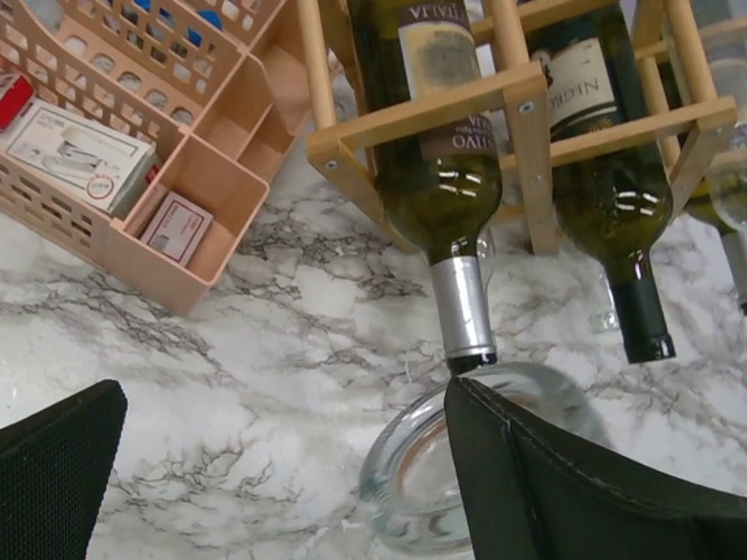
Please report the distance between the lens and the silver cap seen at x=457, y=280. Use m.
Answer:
Somewhere near 0.324 meters.
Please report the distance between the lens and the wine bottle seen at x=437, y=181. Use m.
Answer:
Somewhere near 0.319 meters.
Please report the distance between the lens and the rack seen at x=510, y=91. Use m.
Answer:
Somewhere near 0.274 meters.
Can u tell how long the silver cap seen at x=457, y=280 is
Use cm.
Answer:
About 5.6 centimeters.
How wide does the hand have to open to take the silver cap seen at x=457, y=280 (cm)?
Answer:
2.8 centimeters or so.
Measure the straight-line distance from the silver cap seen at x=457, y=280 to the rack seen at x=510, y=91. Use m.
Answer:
Just about 0.103 meters.
